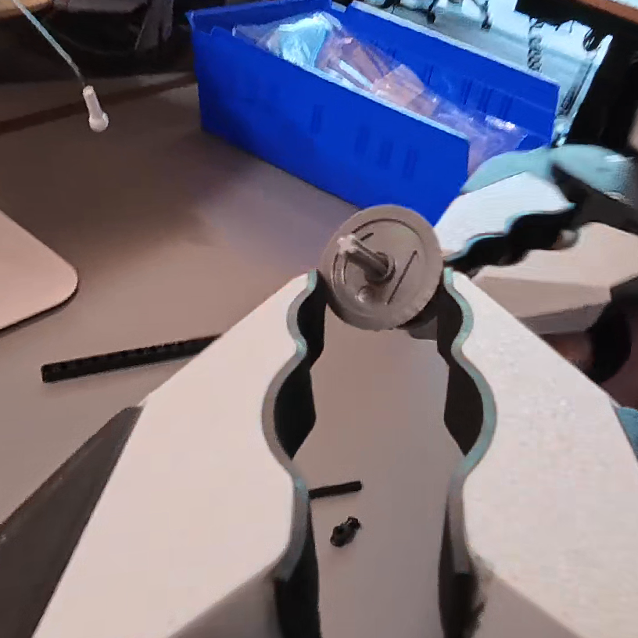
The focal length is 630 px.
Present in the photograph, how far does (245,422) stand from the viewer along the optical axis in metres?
0.092

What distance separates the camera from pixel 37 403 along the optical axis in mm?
350

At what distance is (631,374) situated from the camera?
0.258 m

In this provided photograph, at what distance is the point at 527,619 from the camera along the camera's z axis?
62 mm

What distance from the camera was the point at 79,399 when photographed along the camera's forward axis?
35.5 centimetres

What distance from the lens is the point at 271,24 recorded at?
2.024 feet

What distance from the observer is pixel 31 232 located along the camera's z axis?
0.466 metres
